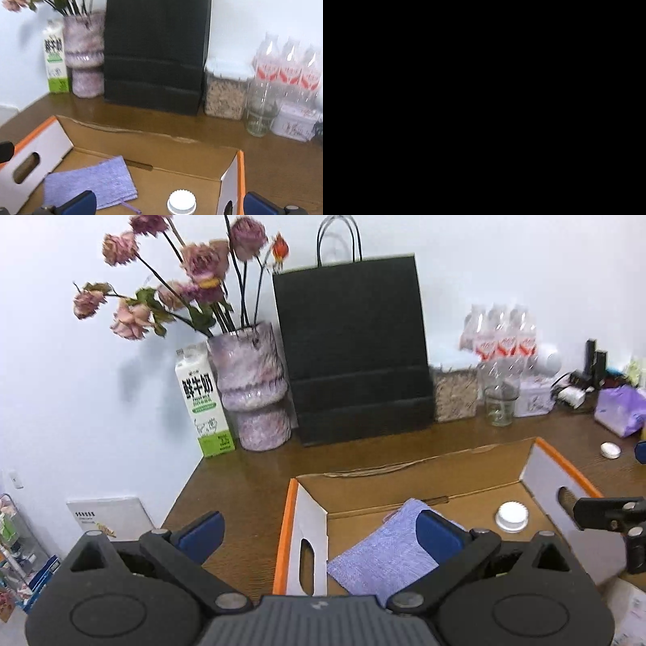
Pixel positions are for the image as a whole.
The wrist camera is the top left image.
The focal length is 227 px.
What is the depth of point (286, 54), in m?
0.51
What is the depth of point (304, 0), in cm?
43.1
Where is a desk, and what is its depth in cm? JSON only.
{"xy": [276, 160], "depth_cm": 43.3}
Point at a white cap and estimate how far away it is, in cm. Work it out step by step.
Location: (181, 203)
Edge pixels: (166, 203), (196, 203)
Size in the image = 196 - 166 = 30 px
Physical size ≈ 4.2 cm
Depth = focal length × physical size / size in the image = 227 × 4.2 / 30 = 31.8 cm
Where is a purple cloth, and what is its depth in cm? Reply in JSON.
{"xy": [89, 182], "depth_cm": 33.9}
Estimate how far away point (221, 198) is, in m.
0.33
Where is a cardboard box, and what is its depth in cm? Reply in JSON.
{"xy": [139, 144], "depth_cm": 37.1}
